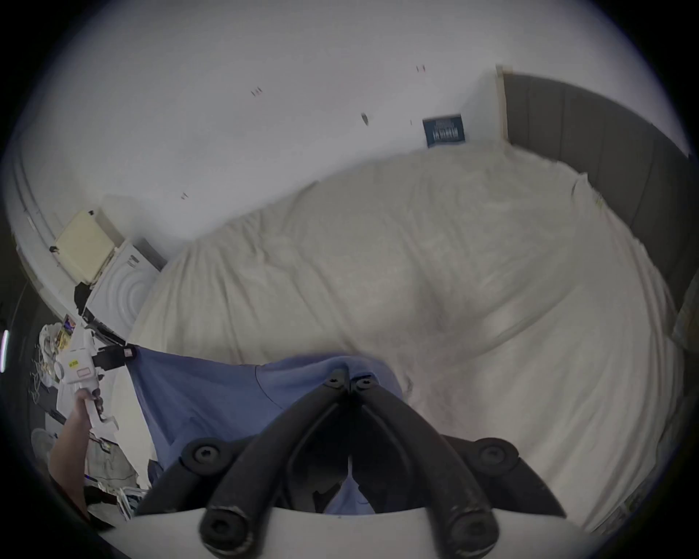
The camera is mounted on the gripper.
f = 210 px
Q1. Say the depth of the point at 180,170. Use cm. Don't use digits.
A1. Seventy centimetres.

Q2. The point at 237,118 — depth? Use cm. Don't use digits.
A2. Fifty-nine centimetres.

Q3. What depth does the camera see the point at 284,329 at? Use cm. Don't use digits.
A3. Thirty-seven centimetres.

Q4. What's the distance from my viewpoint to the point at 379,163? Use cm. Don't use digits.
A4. Seventy-six centimetres.

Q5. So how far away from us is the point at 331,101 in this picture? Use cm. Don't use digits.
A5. Fifty-nine centimetres.

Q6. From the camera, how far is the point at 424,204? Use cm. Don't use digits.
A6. Forty-eight centimetres.

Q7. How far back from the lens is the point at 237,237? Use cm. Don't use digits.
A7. Seventy-one centimetres.

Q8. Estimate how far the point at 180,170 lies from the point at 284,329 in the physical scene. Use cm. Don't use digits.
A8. One hundred centimetres.

